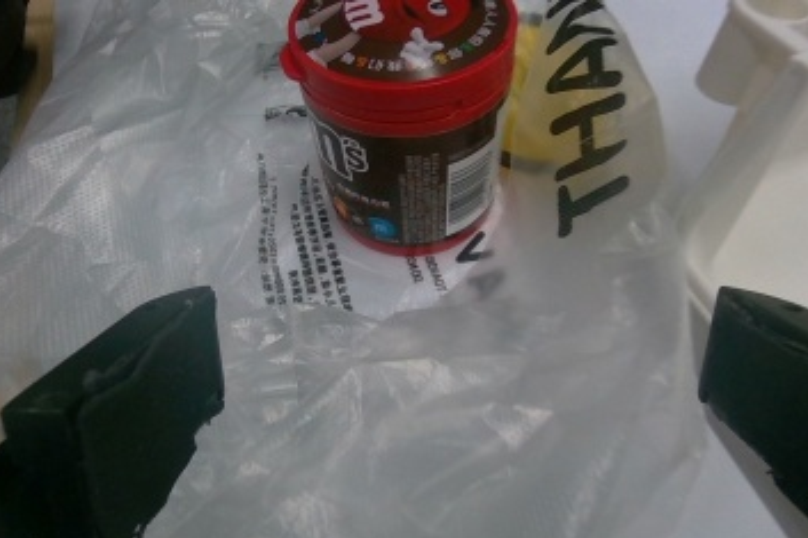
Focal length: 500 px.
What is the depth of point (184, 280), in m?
0.167
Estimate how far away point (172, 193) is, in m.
0.194
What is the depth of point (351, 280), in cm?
17.7
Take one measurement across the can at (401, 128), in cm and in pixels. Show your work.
Physical span ≈ 5.4 cm
Edges: (314, 128), (500, 128)
Span in pixels = 500 - 314 = 186 px
